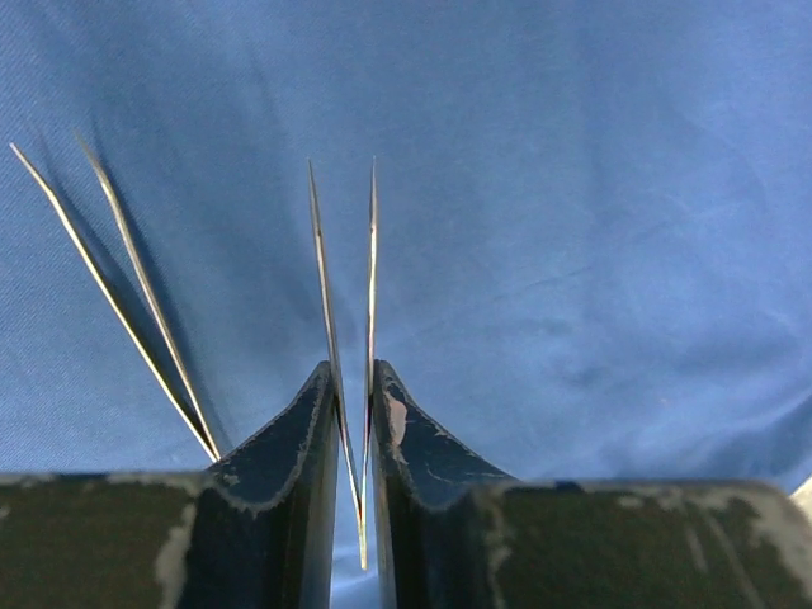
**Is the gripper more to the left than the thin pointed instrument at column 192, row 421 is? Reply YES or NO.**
NO

